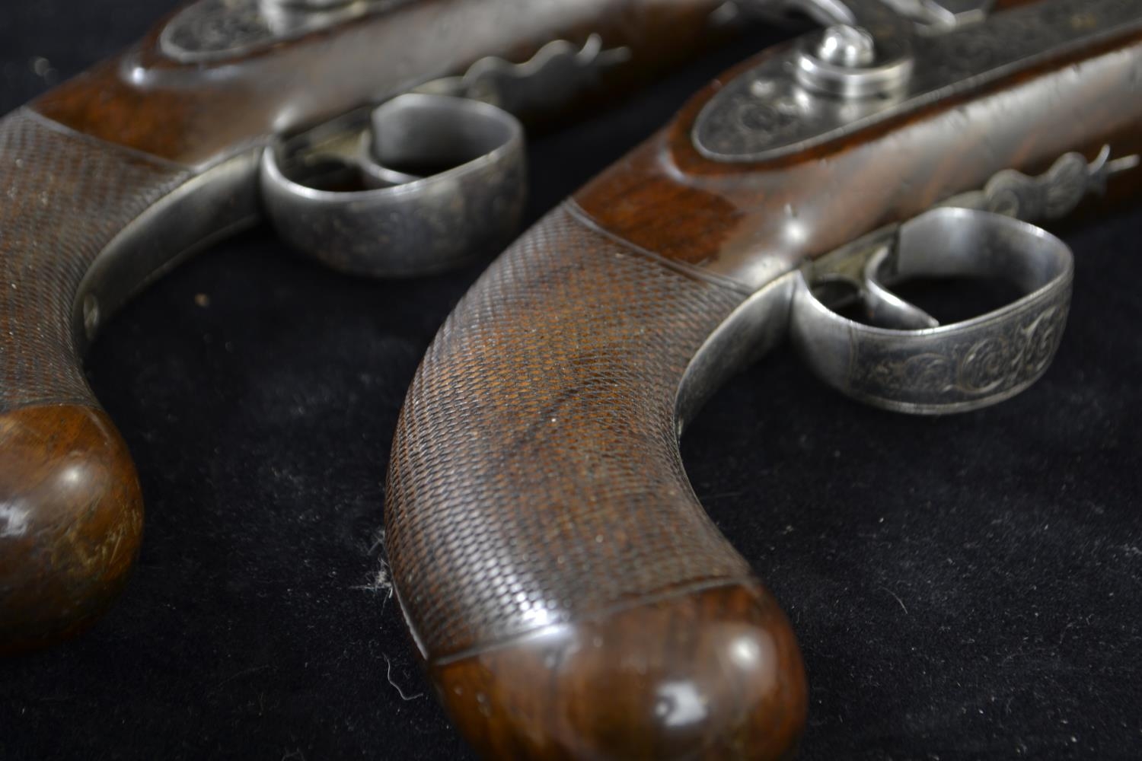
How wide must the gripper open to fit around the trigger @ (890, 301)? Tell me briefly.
Around 0.7 cm across.
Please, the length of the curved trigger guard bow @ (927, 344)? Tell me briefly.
Probably 5.2 cm.
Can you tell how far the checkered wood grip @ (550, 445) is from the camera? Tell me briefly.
Roughly 32.8 cm from the viewpoint.
